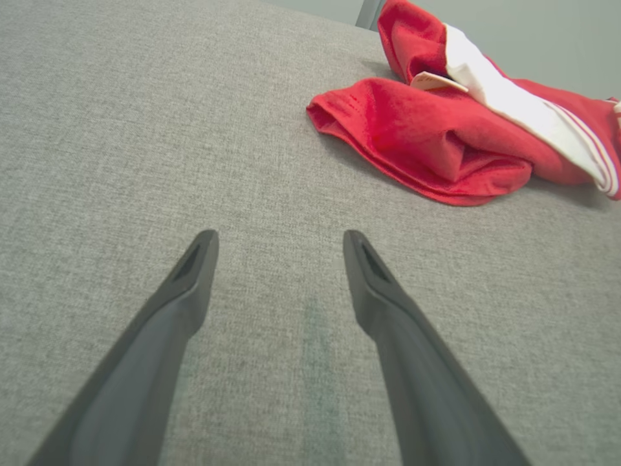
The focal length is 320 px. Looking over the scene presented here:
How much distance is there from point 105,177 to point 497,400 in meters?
0.19

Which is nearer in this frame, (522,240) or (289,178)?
(289,178)

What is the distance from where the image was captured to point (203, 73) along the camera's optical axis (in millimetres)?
194

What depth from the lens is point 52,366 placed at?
9.3 cm

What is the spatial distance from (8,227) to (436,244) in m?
0.19

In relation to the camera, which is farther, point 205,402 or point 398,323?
point 205,402

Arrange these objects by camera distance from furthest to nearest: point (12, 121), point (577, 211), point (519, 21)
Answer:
point (519, 21) → point (577, 211) → point (12, 121)

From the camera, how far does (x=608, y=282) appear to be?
18.7cm

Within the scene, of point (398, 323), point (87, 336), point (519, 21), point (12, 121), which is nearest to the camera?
point (398, 323)

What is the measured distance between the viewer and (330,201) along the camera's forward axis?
16.1cm

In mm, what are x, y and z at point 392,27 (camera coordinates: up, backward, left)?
(151, -232, -60)

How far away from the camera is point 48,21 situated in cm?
18.9

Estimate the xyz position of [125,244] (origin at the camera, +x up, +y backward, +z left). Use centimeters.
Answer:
(-0.5, -11.9, 7.4)

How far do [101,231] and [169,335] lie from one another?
76 mm

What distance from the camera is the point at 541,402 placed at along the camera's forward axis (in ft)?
0.46

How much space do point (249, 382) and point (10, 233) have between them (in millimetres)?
109

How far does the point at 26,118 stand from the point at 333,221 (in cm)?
16.1

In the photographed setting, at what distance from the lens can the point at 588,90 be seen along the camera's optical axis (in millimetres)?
776

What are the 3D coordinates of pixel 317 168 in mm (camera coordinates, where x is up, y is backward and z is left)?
(35, -171, -4)

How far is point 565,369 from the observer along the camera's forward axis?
0.494 ft

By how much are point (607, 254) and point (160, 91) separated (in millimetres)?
280

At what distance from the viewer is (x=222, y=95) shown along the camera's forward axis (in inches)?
7.28
